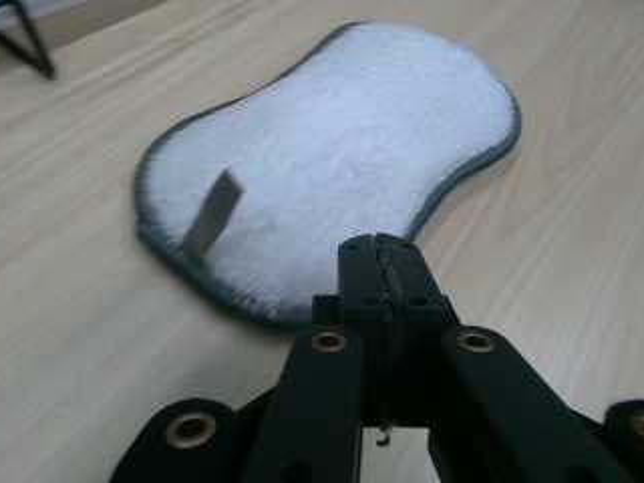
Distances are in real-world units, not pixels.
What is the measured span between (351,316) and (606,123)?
0.22 meters

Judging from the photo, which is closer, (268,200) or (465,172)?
(268,200)

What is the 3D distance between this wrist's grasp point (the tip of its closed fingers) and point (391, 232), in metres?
0.05

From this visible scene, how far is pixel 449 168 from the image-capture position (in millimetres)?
177

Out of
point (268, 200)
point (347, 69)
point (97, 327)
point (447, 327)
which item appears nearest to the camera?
point (447, 327)

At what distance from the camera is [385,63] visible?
20.5cm

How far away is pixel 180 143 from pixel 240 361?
0.09 meters

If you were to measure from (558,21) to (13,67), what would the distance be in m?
0.30

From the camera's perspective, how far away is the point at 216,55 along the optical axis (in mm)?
203

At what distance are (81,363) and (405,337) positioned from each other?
0.329 feet

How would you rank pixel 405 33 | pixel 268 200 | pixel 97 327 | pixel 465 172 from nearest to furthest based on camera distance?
pixel 97 327 → pixel 268 200 → pixel 465 172 → pixel 405 33

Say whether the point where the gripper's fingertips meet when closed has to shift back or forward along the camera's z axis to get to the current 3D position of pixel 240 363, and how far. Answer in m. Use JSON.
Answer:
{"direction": "forward", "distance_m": 0.021}

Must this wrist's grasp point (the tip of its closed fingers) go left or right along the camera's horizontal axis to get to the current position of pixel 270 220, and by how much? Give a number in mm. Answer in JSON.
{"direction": "left", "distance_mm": 31}

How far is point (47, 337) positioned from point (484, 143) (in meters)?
0.18

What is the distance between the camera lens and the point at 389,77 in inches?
7.88

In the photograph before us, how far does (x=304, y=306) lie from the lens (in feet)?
0.45

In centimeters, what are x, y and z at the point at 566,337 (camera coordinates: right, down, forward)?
(8.9, 3.5, 15.6)

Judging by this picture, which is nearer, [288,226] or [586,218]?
[288,226]

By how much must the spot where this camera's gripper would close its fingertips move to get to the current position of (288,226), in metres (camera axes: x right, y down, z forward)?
(-0.025, -0.013, 0.038)

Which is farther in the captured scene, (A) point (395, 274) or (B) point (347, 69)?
(B) point (347, 69)

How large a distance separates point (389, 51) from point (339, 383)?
19.0cm

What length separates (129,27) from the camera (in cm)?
20.4

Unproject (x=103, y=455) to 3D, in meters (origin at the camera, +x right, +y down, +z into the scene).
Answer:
(-0.058, 0.057, 0.117)

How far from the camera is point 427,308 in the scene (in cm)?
7.8

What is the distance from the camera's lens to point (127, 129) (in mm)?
173

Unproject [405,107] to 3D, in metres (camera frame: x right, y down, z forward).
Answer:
(0.037, -0.059, 0.191)

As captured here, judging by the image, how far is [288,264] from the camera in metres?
0.14
